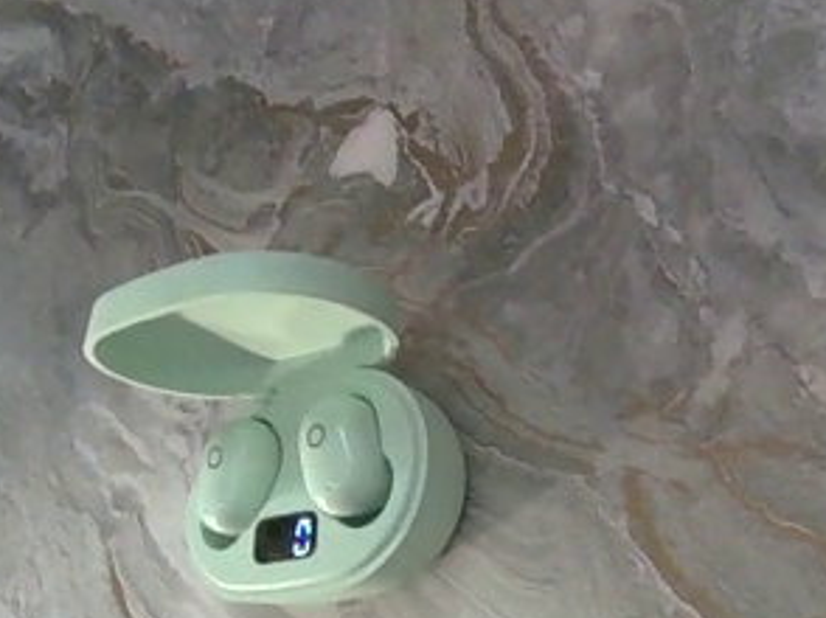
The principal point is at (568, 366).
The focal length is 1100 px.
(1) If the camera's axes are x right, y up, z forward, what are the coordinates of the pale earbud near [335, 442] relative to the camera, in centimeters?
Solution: (-3.9, -1.3, 18.6)
